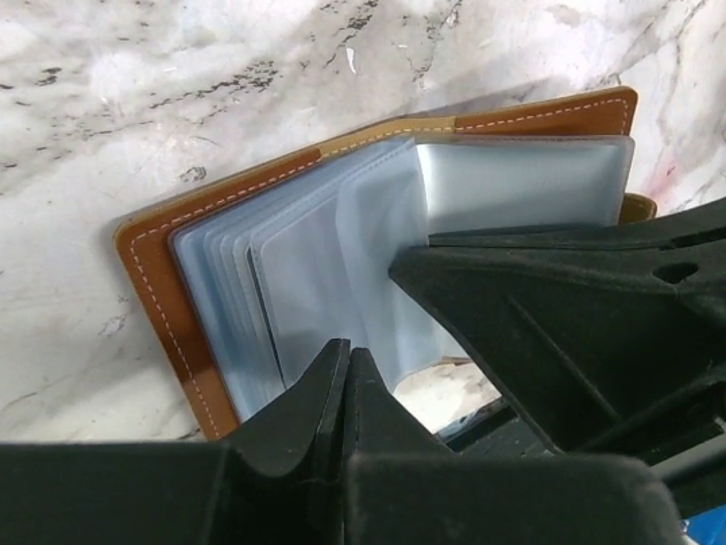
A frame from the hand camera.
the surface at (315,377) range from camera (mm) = 114
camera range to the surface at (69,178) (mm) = 114
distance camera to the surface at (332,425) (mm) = 87
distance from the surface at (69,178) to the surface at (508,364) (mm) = 127
